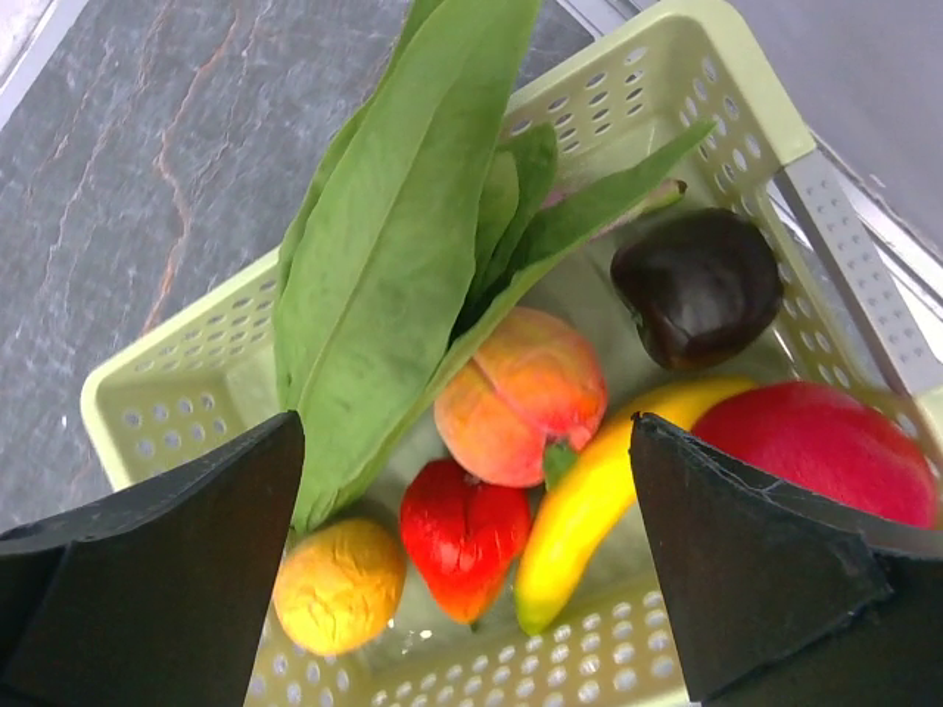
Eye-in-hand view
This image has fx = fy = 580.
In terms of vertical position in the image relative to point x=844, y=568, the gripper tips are further up.
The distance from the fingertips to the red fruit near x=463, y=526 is 10 cm.
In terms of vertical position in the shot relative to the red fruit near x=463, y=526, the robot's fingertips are further up.
